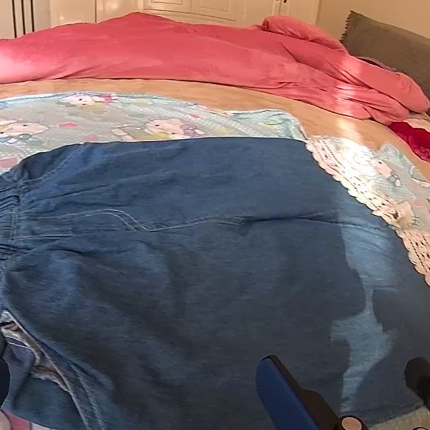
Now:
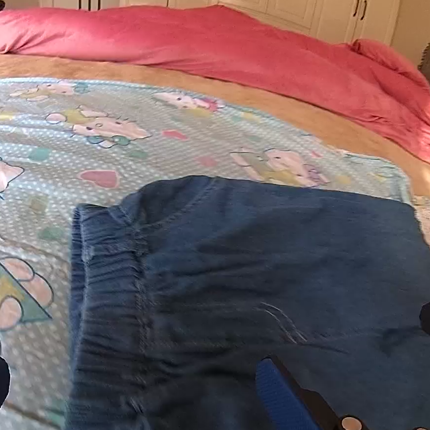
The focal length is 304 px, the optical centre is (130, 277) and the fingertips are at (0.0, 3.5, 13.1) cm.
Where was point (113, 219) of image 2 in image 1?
[4, 179]
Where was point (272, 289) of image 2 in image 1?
[119, 201]
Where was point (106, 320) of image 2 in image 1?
out of view
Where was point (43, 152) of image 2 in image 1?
out of view
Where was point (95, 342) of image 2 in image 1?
out of view
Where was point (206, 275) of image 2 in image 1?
[62, 197]
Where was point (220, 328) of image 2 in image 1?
[68, 225]
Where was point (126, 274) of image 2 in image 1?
[8, 207]
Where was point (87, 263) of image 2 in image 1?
out of view
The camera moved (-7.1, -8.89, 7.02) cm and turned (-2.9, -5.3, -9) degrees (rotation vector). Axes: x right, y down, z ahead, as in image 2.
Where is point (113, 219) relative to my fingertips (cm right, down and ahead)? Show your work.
In image 1: (4, 179)
Lens distortion: too large to triangulate
Depth ≈ 21.1 cm
Right of the camera = (x - centre x) × depth / focal length = (113 - 130) × 21.1 / 304 = -1.2 cm
Down from the camera = (y - centre y) × depth / focal length = (219 - 277) × 21.1 / 304 = -4.0 cm
Offset = (right, down, depth) - fingertips = (-1.2, -4.0, 21.1) - (0.0, 3.5, 13.1) = (-1.2, -7.5, 8.0) cm
If I closed now, would that point be between the fingertips? no
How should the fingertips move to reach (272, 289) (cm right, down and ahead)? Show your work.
In image 1: (119, 201)
Lens distortion: too large to triangulate
Depth ≈ 18.9 cm
Right of the camera ≈ 9.6 cm
Down from the camera ≈ 0.8 cm
Offset = (right, down, depth) - fingertips = (9.6, 0.8, 18.9) - (0.0, 3.5, 13.1) = (9.6, -2.7, 5.8) cm
If I closed now, would that point be between the fingertips? no
